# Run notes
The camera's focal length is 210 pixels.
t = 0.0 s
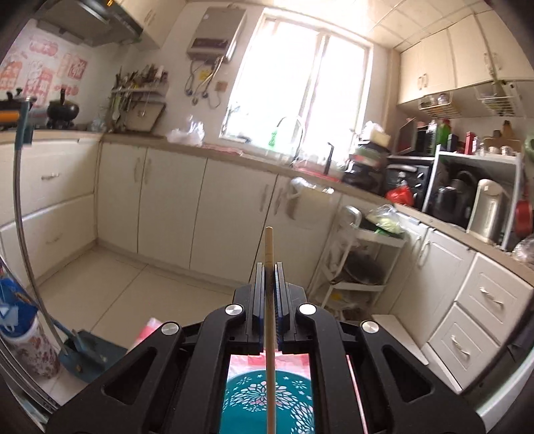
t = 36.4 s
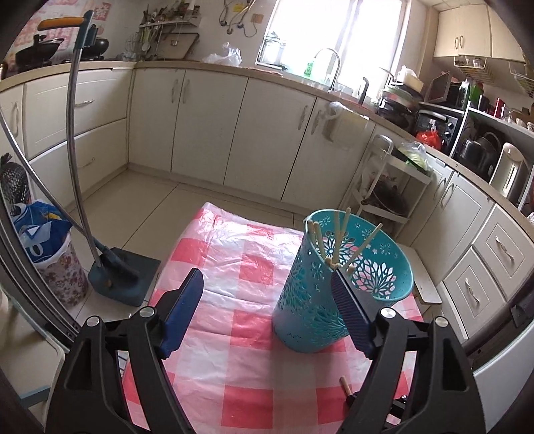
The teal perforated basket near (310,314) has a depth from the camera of 0.18 metres.
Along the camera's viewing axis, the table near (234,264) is 0.33 metres out.
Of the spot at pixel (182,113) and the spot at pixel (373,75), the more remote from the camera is the spot at pixel (373,75).
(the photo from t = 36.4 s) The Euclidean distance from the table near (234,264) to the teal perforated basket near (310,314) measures 0.18 metres.
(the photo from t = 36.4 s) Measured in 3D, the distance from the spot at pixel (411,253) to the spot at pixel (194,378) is 1.10 metres.
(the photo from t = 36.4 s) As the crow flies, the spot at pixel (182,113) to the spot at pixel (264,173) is 0.62 metres.
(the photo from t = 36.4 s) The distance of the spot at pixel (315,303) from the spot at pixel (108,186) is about 1.41 metres.
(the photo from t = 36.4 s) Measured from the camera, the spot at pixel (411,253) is 0.88 metres away.
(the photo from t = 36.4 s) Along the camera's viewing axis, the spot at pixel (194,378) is 0.17 metres out.
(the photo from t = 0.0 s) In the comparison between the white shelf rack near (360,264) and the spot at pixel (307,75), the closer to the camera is the white shelf rack near (360,264).
